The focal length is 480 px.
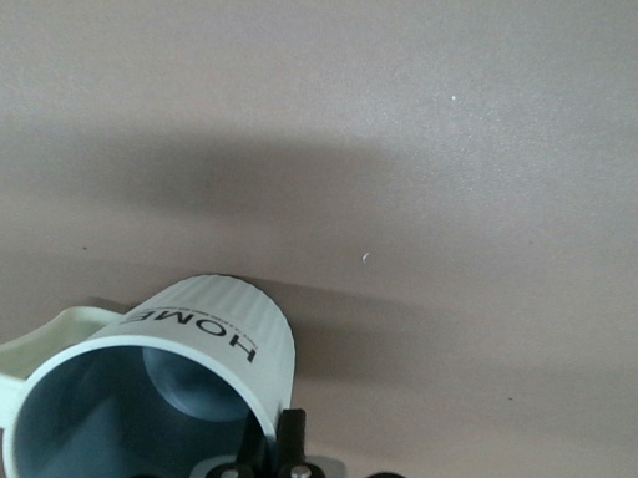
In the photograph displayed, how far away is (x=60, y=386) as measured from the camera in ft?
0.487

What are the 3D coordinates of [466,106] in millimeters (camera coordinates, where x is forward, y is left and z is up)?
(203, -61, 55)

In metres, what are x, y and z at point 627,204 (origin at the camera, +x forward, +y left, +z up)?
(0.205, -0.130, 0.014)

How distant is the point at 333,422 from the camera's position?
233 millimetres

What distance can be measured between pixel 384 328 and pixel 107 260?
0.134m

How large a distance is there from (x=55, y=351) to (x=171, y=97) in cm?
11.7

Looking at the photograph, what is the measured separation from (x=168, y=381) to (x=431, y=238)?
0.134 metres

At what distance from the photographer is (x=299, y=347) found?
0.228 metres

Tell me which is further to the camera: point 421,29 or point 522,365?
point 522,365

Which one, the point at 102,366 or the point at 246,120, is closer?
the point at 102,366

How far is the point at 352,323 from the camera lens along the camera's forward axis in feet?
0.733

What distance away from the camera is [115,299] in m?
0.229

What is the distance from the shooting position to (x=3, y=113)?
0.217m

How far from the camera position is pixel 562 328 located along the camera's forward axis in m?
0.217

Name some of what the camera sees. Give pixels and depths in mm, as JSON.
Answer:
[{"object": "cup", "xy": [208, 318], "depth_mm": 152}]

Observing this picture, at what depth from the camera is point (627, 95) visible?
198 millimetres

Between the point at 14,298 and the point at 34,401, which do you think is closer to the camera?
the point at 34,401
